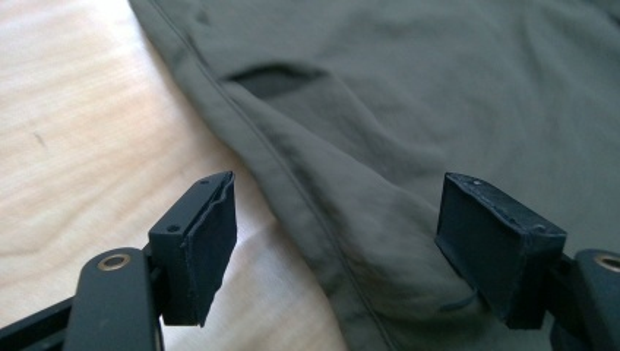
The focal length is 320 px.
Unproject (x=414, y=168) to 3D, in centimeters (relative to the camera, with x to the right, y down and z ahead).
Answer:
(4.7, -0.3, 14.4)

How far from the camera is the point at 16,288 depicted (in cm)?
11.3

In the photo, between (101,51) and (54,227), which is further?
(101,51)

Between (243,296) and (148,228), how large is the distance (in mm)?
47

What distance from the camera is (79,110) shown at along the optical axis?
151mm

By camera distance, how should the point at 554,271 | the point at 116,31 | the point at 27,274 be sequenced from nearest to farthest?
the point at 554,271
the point at 27,274
the point at 116,31

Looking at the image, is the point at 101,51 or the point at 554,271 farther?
the point at 101,51

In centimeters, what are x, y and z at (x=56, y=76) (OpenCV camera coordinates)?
(-12.8, -5.0, 15.9)

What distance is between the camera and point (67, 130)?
145mm

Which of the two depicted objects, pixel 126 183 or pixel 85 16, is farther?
pixel 85 16

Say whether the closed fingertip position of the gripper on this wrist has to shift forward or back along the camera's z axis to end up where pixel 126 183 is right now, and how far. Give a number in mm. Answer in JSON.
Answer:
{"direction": "forward", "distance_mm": 22}

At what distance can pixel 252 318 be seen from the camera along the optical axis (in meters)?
0.118

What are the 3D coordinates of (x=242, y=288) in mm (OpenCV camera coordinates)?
(-26, 44, 122)

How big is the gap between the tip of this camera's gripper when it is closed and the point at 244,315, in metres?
0.056

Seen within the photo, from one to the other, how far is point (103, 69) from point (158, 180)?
76 mm

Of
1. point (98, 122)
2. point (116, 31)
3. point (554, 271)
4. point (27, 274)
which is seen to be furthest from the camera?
point (116, 31)

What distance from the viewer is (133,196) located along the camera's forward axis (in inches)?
5.24

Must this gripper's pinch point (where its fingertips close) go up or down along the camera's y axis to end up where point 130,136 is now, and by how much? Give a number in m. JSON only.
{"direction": "up", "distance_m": 0.026}

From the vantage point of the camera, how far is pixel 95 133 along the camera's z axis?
146mm

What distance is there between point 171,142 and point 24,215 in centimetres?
6.2

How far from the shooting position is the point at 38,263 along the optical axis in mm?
118

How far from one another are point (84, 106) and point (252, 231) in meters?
0.104

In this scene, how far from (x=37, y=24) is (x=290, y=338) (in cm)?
21.2

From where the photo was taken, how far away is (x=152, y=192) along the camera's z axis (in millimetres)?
135

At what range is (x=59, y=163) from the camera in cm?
13.7

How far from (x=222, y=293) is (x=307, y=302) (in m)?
0.033

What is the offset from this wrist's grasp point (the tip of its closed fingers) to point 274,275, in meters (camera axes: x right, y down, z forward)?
(-0.024, 0.032, 0.012)
